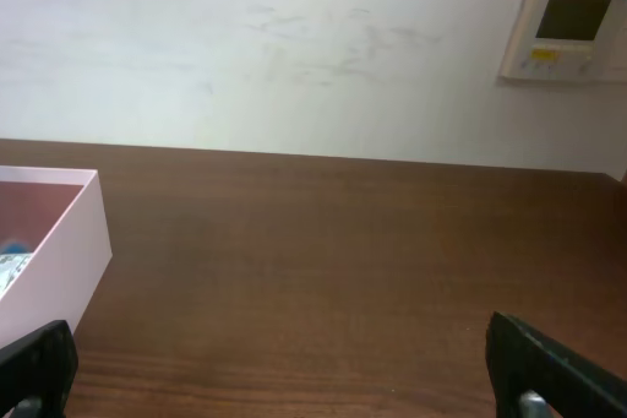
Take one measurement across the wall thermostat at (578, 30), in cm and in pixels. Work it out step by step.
True span ≈ 13.5 cm
Edges: (515, 27), (617, 33)
Span in pixels = sqrt((617 - 515)^2 + (33 - 27)^2) = 102 px
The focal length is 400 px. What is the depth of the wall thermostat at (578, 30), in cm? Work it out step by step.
Distance = focal length * true span / span in pixels = 400 * 13.5 / 102 = 52.9 cm
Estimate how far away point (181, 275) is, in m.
0.373
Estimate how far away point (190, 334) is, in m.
0.312
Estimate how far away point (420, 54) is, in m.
0.558
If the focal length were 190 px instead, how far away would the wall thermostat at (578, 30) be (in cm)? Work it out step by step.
Distance = focal length * true span / span in pixels = 190 * 13.5 / 102 = 25.1 cm
